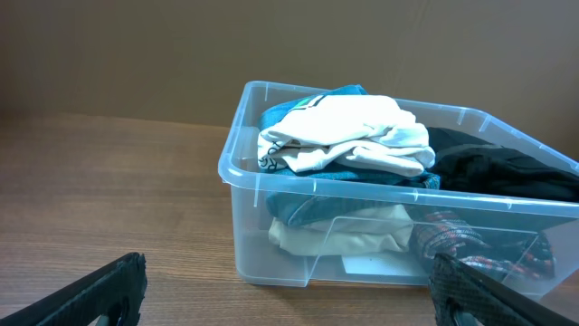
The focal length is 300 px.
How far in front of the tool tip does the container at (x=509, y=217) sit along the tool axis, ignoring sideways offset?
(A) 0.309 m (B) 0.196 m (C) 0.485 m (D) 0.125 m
(D)
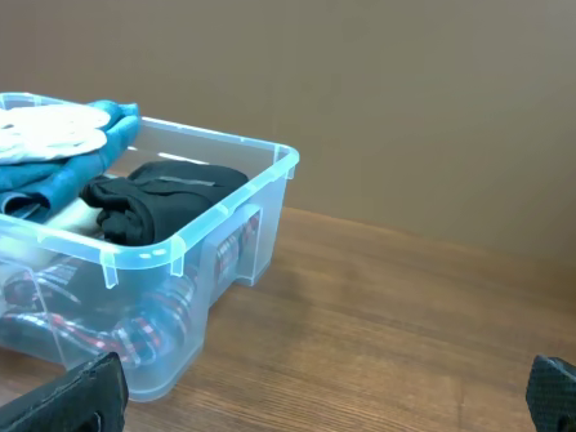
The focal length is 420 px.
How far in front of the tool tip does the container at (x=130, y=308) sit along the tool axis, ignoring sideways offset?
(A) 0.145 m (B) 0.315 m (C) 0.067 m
(A)
